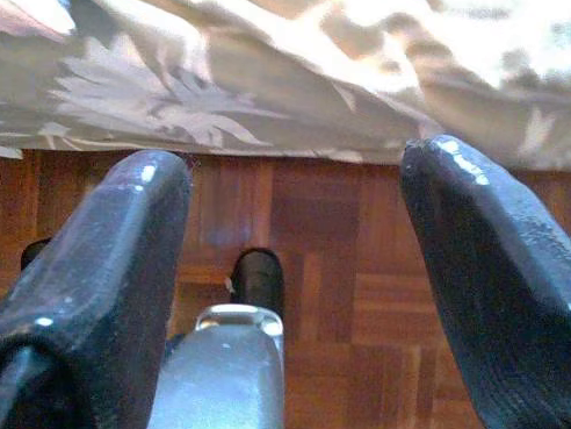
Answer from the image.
Question: Estimate the true distance between the spot at (427, 195) and the spot at (291, 111).
Answer: Roughly 10.7 inches in a straight line.

Question: Is it the spot at (484, 337) or the spot at (274, 224) that's closer to the camera?
Answer: The spot at (484, 337) is closer.

Question: Relative to the camera, is the spot at (427, 195) nearer than the spot at (14, 267)?
Answer: yes

Question: Give me the range from the camera to the spot at (291, 111).
Answer: Estimated at 13.8 inches.

Question: Estimate depth: the spot at (252, 195).
Answer: Estimated at 27.6 inches.

